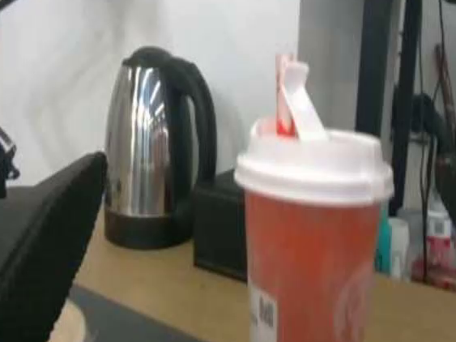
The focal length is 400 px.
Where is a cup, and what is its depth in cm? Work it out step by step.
Pixel: (310, 280)
Opposite edges: (247, 240), (376, 240)
Span in pixels = 376 - 247 = 129 px
Physical span ≈ 6.5 cm
Distance from the camera = focal length * physical span / span in pixels = 400 * 6.5 / 129 = 20.2 cm
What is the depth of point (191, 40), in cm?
70.6
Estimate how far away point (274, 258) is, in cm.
19.3
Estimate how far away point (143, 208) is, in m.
0.622
